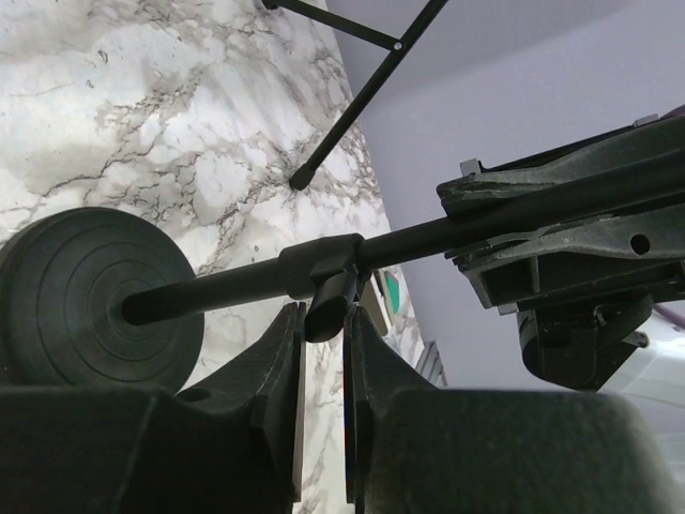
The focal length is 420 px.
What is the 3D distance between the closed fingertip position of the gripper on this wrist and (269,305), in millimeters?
210

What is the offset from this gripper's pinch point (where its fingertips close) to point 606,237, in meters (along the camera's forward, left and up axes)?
(0.003, -0.102, 0.028)

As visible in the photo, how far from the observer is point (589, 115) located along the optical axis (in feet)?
1.925

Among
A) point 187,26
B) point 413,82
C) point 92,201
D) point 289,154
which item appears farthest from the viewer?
point 413,82

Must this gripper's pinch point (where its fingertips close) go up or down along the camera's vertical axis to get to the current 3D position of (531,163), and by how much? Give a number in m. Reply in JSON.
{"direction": "up", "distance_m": 0.065}

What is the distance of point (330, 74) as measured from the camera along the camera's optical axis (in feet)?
1.940

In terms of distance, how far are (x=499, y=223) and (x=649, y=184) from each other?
0.042 meters

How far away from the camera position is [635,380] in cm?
28.8

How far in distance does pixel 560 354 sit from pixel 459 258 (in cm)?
18.7

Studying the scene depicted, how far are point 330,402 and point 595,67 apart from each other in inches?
22.13

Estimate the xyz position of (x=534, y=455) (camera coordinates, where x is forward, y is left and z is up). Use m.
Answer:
(0.030, -0.014, -0.014)

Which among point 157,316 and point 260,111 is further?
point 260,111

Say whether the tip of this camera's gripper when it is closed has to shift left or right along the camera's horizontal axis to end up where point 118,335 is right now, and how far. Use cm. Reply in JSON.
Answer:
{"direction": "left", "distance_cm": 10.5}

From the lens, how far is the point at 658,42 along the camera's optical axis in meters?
0.539

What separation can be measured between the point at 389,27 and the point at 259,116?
364 millimetres

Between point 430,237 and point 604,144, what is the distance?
0.084 meters

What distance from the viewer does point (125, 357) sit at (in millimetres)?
207

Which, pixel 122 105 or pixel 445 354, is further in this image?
pixel 445 354

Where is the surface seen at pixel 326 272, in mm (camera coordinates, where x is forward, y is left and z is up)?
(148, 7, -4)

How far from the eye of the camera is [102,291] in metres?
0.200

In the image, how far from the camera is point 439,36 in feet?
2.044

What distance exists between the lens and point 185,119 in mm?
303

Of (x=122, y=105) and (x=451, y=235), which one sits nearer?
(x=451, y=235)

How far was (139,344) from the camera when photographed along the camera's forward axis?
0.214 meters

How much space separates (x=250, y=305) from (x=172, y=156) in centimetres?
12.2

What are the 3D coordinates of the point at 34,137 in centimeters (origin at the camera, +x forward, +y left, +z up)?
(20.3, 15.3, 6.1)

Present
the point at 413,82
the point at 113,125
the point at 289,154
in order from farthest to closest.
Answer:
1. the point at 413,82
2. the point at 289,154
3. the point at 113,125
